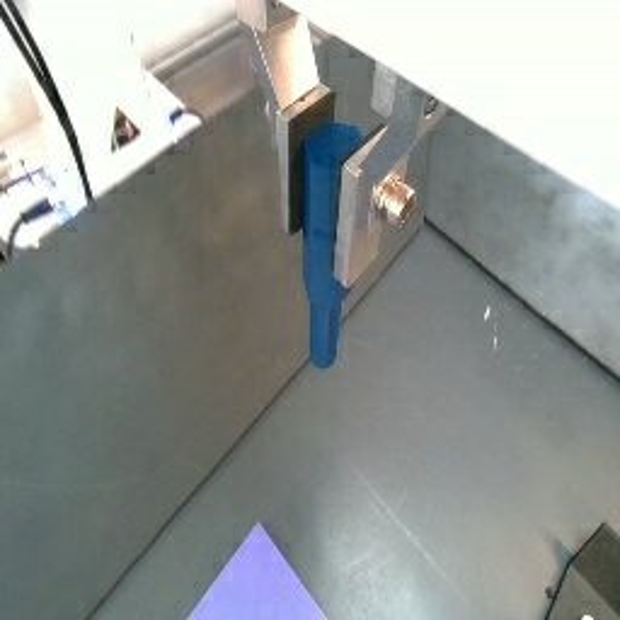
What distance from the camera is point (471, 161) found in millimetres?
469

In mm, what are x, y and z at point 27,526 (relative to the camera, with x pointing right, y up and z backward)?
(-207, -121, -283)

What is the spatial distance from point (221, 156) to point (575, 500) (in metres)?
0.414

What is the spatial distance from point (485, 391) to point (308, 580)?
0.237 m

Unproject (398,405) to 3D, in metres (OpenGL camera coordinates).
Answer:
(0.101, -0.074, -0.400)

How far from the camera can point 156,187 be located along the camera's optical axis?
318 millimetres

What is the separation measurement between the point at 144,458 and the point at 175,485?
0.035 m

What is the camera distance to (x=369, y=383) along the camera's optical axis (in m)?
0.411

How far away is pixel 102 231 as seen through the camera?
29.8 cm

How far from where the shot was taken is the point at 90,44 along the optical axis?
360mm

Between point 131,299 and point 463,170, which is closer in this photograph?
point 131,299

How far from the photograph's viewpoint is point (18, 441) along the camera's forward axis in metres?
0.276

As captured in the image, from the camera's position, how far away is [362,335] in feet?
1.437

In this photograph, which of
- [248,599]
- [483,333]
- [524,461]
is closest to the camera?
[248,599]

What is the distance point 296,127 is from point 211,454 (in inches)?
11.18

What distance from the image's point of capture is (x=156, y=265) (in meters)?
0.323

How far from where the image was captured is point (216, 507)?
354mm

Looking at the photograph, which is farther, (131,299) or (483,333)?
(483,333)

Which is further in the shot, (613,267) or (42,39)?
(613,267)

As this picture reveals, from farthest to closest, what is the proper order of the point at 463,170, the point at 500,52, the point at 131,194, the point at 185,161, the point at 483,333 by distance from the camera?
1. the point at 463,170
2. the point at 483,333
3. the point at 185,161
4. the point at 131,194
5. the point at 500,52

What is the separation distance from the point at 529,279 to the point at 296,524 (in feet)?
1.127

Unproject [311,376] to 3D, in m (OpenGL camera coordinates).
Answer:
(0.009, -0.052, -0.415)

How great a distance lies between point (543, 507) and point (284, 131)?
375 mm
